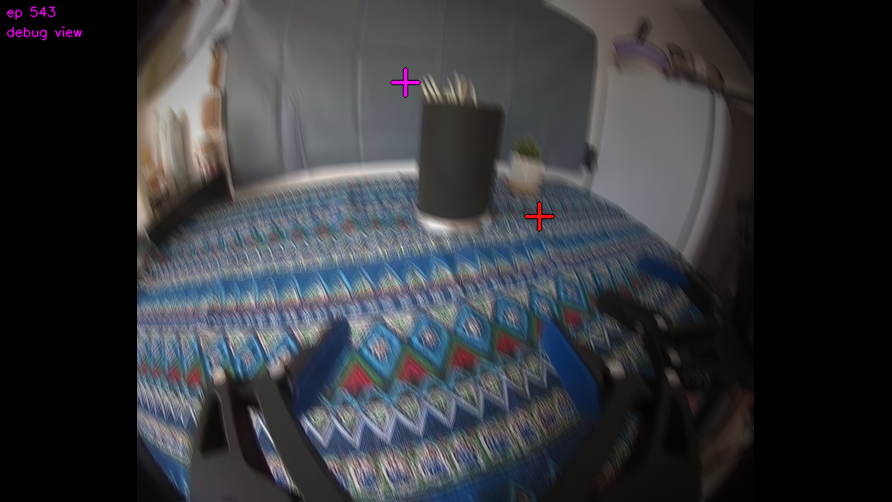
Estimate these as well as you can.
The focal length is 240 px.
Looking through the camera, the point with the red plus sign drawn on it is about 38.3 centimeters away.
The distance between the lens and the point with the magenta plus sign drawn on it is 48.7 centimeters.
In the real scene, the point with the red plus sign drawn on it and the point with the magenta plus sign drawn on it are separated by 46.0 centimeters, point to point.
